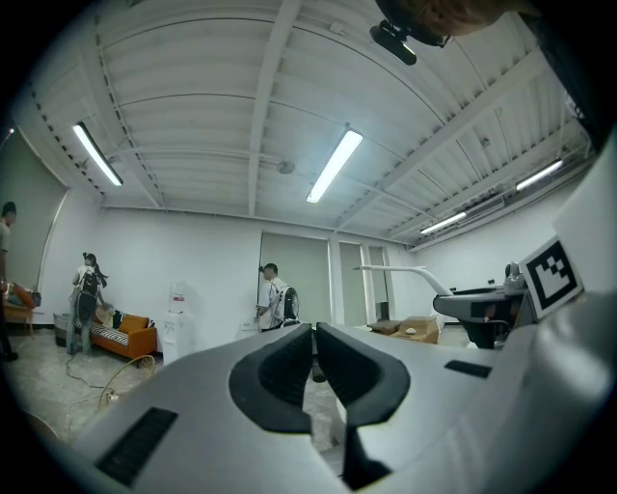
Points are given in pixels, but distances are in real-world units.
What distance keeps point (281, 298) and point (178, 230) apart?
2352 millimetres

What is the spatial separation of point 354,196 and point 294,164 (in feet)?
4.541

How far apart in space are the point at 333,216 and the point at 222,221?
7.571 ft

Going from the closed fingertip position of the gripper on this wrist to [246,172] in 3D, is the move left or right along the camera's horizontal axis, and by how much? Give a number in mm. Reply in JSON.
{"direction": "left", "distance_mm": 935}

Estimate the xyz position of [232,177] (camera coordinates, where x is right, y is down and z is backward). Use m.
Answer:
(-1.167, -1.061, -1.885)

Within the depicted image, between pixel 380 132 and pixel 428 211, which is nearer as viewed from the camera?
pixel 380 132

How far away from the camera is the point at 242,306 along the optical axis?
89.43 inches

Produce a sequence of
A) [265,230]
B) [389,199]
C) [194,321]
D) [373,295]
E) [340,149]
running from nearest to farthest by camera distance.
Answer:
[340,149]
[194,321]
[389,199]
[265,230]
[373,295]

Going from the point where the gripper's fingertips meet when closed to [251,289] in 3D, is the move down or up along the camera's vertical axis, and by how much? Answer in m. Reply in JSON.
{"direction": "down", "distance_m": 0.693}

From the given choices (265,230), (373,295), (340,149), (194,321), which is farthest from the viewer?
(373,295)

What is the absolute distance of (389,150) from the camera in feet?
4.965

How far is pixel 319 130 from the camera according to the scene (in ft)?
4.338

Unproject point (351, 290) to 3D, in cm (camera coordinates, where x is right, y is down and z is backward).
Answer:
(94.0, 100.2, -325.3)

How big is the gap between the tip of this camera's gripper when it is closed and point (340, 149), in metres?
1.549

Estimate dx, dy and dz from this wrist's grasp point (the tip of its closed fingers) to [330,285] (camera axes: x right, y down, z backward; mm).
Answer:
(415, 771, -3045)

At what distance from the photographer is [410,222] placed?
3.155 m

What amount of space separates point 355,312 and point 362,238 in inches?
74.73

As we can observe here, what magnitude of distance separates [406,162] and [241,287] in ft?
10.576

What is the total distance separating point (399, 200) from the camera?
2.179 m

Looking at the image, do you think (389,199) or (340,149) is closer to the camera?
(340,149)

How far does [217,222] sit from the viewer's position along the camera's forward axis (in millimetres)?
2527

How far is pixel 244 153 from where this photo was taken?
140.4cm

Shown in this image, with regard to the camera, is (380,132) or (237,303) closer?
(380,132)

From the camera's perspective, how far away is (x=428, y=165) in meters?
1.628

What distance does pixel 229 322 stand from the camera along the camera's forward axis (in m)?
2.098

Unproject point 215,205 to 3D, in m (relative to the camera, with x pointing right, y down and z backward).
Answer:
(-1.808, -0.816, -2.398)

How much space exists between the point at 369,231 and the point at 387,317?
8.061ft
